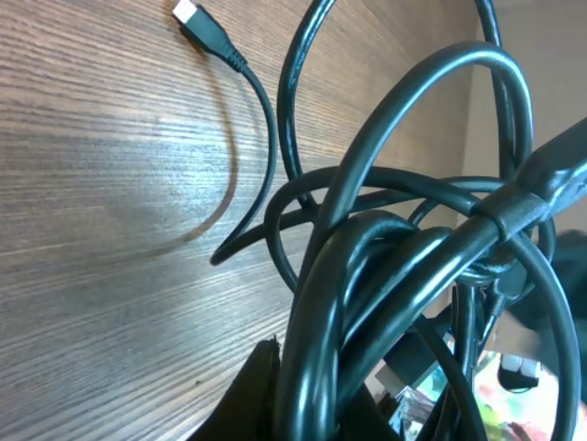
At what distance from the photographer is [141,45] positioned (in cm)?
18.9

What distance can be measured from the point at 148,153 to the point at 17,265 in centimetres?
7.6

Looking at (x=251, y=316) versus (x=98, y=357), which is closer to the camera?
(x=98, y=357)

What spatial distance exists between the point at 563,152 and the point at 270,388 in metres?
0.091

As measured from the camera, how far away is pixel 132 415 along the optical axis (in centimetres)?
20.9

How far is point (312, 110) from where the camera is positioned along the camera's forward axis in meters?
0.325

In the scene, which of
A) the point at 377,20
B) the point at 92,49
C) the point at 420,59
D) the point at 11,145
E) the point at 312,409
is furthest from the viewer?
the point at 420,59

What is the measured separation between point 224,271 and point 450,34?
62.3cm

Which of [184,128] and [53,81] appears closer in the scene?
[53,81]

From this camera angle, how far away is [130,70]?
0.185 m

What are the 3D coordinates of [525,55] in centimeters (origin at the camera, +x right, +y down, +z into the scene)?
(49.3, -35.0, 82.9)

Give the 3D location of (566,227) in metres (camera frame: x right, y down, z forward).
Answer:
(0.545, 0.013, 0.774)

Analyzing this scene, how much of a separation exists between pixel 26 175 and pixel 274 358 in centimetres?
13.1

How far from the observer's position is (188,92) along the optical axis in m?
0.216

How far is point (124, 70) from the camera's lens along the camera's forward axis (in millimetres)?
183

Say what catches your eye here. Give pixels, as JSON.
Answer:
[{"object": "bundled cables", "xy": [398, 282]}]

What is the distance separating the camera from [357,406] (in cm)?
6.4

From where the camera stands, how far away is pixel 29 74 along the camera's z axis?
0.151 metres
